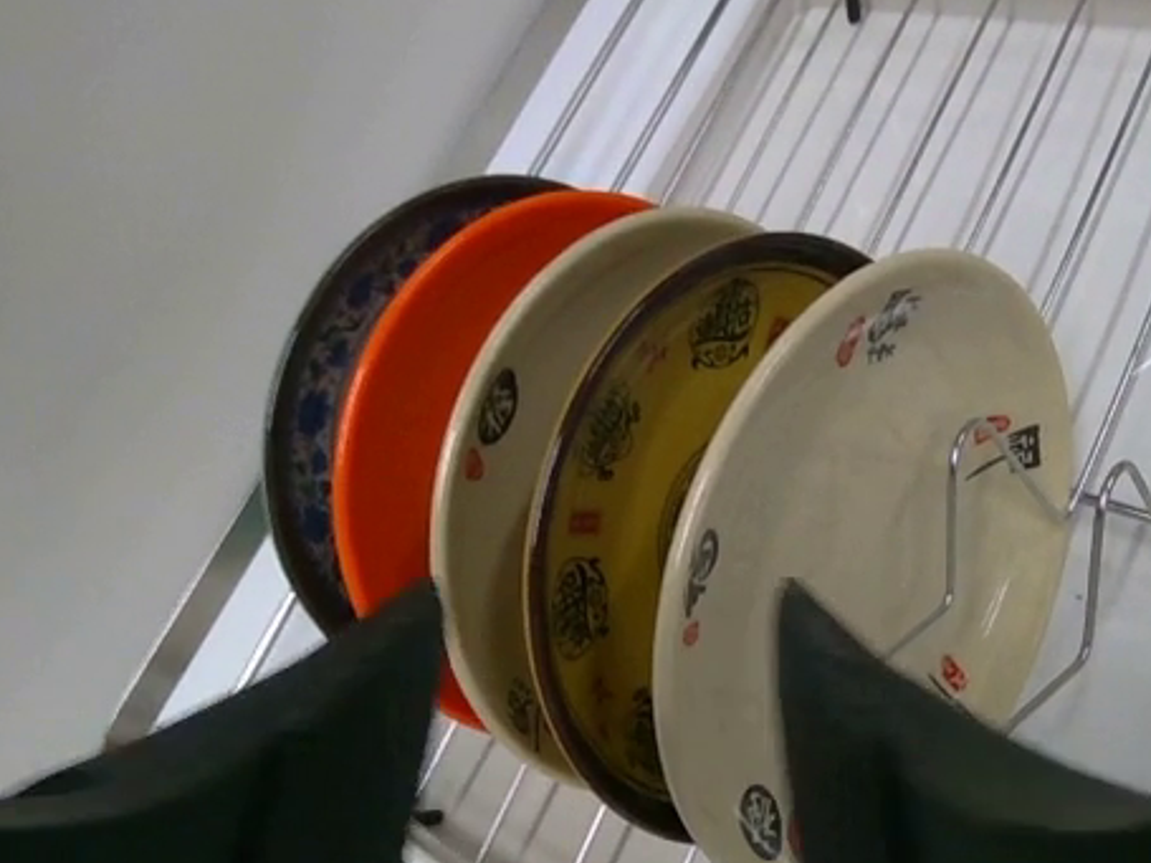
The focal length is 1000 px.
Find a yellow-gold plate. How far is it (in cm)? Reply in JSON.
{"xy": [646, 406], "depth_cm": 22.7}
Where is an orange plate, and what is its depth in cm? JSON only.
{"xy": [416, 363], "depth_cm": 23.1}
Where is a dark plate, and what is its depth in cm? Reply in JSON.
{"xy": [342, 312], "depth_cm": 24.2}
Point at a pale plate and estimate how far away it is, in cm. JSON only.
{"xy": [820, 487], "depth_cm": 21.5}
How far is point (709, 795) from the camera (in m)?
0.203
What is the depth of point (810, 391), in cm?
20.6
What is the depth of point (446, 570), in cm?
20.9
